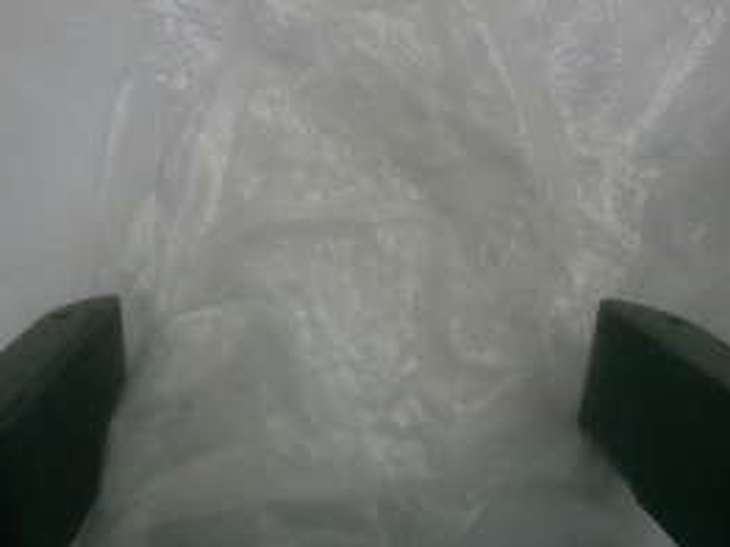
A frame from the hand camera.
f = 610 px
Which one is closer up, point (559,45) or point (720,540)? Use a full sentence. Depth-wise, of point (559,45) and point (720,540), the nearer is point (720,540).
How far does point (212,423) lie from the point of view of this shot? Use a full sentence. The photo places point (212,423) at a depth of 0.090 m.
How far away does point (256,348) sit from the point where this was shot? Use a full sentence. Point (256,348) appears at a camera distance of 0.093 m.
